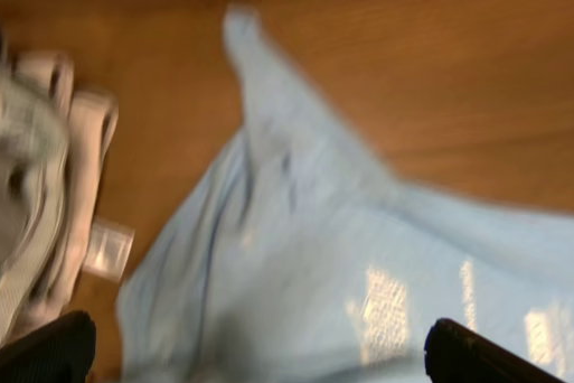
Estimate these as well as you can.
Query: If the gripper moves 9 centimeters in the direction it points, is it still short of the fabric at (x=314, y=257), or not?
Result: yes
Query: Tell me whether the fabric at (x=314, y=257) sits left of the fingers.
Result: no
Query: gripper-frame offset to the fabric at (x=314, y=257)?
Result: right by 4.6 centimeters, then down by 11.3 centimeters, then forward by 19.7 centimeters
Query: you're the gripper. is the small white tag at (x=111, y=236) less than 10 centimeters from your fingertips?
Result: no
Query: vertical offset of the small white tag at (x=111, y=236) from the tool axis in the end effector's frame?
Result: down by 9.5 centimeters
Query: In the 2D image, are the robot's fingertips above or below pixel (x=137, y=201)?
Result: below
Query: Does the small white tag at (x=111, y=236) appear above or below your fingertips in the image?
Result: above
